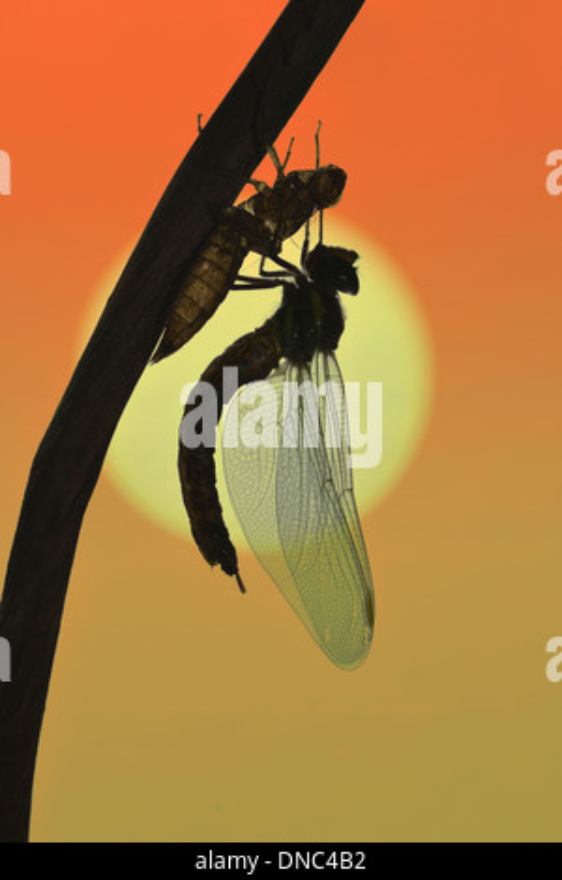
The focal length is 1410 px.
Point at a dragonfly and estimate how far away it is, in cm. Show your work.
Pixel: (289, 455)
Edge pixels: (278, 257), (338, 665)
Span in the image = sqrt((338 - 278)^2 + (665 - 257)^2) = 412 px
Actual span ≈ 5.6 cm
Depth = focal length * actual span / span in the image = 1410 * 5.6 / 412 = 19.2 cm
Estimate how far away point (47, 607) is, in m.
0.121
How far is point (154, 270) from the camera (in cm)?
12.1
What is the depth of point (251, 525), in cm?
19.4
